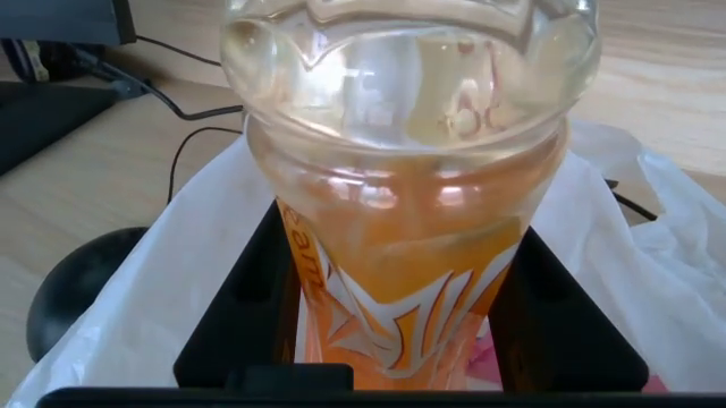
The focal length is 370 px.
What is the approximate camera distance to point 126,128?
38.8 cm

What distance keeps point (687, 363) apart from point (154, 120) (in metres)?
0.469

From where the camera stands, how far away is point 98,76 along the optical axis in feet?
1.510

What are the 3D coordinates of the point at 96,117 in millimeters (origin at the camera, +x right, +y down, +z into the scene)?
(-295, -97, 408)

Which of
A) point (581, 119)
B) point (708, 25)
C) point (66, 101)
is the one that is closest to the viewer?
point (708, 25)

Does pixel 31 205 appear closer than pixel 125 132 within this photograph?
Yes

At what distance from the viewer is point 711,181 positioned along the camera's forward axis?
310mm

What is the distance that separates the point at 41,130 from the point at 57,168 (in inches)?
2.49

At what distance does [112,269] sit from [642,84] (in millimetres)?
409

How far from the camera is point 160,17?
445 millimetres

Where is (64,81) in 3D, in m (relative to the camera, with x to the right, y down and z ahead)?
(-0.383, -0.159, 0.471)

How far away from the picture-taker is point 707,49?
276 mm

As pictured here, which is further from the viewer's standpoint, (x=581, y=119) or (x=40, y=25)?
(x=581, y=119)

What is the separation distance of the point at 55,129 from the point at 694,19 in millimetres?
566

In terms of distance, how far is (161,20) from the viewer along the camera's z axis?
1.466ft

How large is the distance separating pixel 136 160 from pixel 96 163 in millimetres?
37

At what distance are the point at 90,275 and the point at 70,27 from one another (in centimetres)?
19.0

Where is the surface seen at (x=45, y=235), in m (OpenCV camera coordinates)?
(-0.237, 0.023, 0.274)

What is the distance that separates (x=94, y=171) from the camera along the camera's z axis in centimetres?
33.4

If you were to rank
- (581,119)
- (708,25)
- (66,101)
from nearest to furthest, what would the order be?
(708,25), (581,119), (66,101)

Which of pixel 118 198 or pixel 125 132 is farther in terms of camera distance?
pixel 125 132

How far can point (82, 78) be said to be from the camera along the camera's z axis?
0.470m

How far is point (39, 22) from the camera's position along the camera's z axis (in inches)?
10.50
